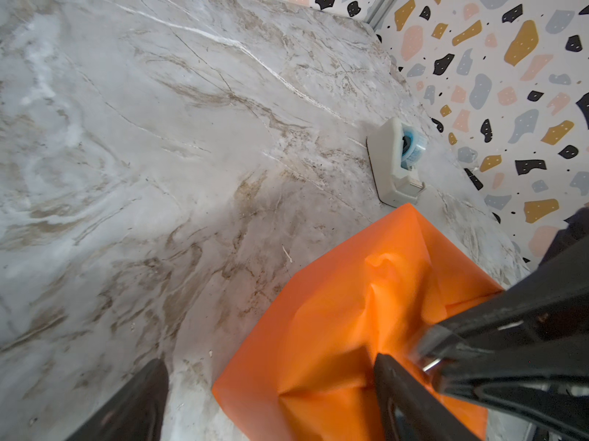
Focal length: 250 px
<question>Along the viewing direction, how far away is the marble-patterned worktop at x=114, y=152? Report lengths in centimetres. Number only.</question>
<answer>20.2</answer>
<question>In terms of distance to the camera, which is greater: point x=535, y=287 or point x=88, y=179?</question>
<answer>point x=88, y=179</answer>
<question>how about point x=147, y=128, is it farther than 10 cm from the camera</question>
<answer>Yes.</answer>
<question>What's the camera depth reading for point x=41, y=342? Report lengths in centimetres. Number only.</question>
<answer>13.5</answer>
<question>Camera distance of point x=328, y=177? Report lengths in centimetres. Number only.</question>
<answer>33.0</answer>
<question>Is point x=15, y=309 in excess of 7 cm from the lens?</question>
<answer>Yes.</answer>
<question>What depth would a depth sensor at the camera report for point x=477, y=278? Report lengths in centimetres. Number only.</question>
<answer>14.4</answer>
